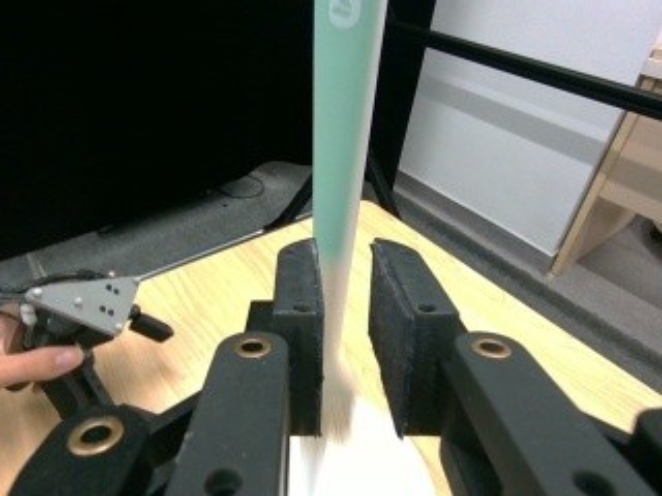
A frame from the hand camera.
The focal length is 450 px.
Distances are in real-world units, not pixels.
The distance separating the point at [598, 158] and the point at [230, 122] is roughly 1.19 m.
The distance separating the point at [166, 317] and the point at [17, 34] is roughly 1.03 m.
The distance separating the point at [580, 257] and the point at [301, 54] is roughly 1.25 m.
The camera is separated from the point at [580, 257] by 1.64 m.
The distance between the camera and the point at [17, 34] comes out to 1.08 m.
Comparing the point at [598, 158] and the point at [230, 122], the more distant object is the point at [230, 122].
Seen from the camera, the point at [301, 54] lies at a depth of 1.66 m.
